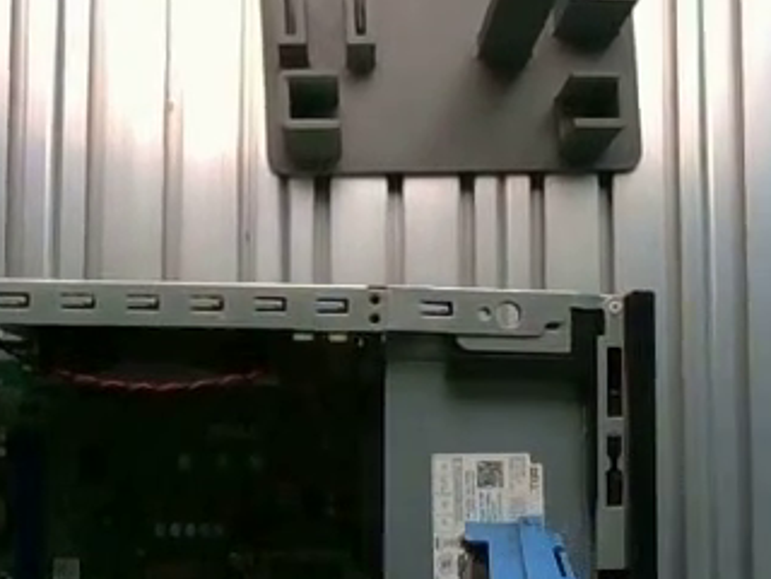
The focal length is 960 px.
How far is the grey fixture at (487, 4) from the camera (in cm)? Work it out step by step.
Actual size ~ 20.1 cm
Edges: (260, 8), (636, 3)
Apparent size = sqrt((636 - 260)**2 + (8 - 3)**2) = 376 px
Distance = focal length * actual size / apparent size = 960 * 20.1 / 376 = 51.3 cm
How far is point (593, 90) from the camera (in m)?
0.503
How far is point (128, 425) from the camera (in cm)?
48.0
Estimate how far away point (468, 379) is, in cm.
36.4
